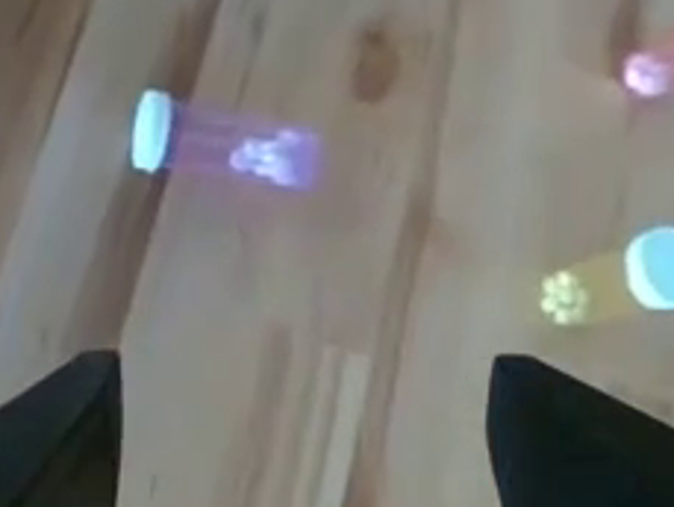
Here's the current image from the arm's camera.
Query: i need the depth for the point at 10,496
a) 3.4 centimetres
b) 13.5 centimetres
c) 1.7 centimetres
d) 6.7 centimetres
Result: d)
Query: From the camera, how far is the point at 448,249?
a) 36.8 centimetres
b) 9.0 centimetres
c) 18.2 centimetres
Result: a)
Query: which is deeper the point at 57,78 or the point at 551,325
a) the point at 57,78
b) the point at 551,325
Result: b)
Query: How far does the point at 139,358 lie from the point of view of this shot?
a) 9.2 centimetres
b) 17.0 centimetres
c) 31.5 centimetres
d) 58.2 centimetres
Result: c)
Query: Find the distance between the point at 30,337 and the camera.
a) 66.6 centimetres
b) 44.9 centimetres
c) 30.3 centimetres
Result: c)
Query: Depth reading at the point at 578,95?
a) 21.0 centimetres
b) 40.7 centimetres
Result: b)
Query: How far are the point at 448,249 and the point at 57,78 from each other?
a) 24.5 centimetres
b) 15.8 centimetres
Result: b)
